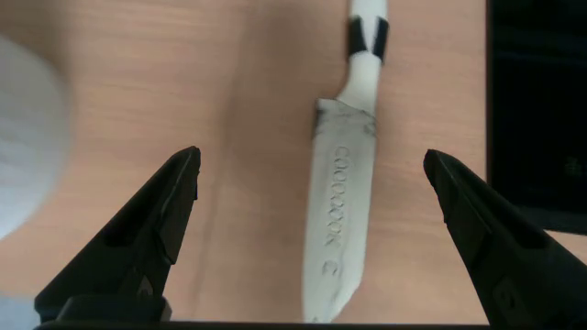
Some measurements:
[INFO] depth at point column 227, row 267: 22 centimetres.
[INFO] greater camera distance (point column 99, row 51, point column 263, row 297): Point column 99, row 51.
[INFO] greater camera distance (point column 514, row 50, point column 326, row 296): Point column 514, row 50.
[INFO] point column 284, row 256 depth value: 22 centimetres.
